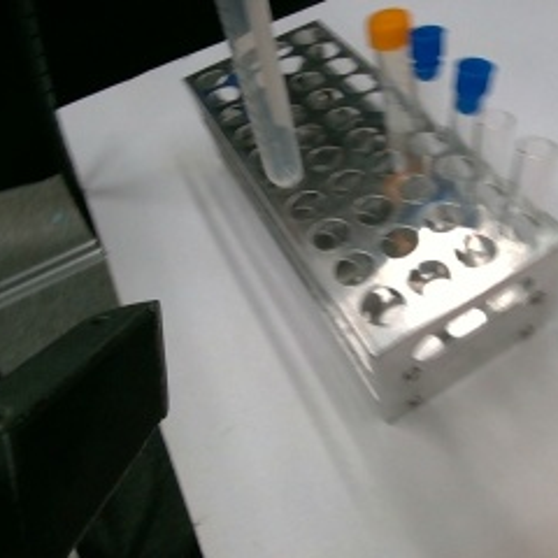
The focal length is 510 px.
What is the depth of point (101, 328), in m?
0.077
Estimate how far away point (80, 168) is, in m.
0.407
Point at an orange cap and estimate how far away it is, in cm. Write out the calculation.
Pixel: (387, 24)
Edges: (368, 29), (410, 29)
Size in the image = 410 − 368 = 42 px
Actual size ≈ 1.9 cm
Depth = focal length × actual size / size in the image = 510 × 1.9 / 42 = 23.1 cm
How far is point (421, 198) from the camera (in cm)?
23.7
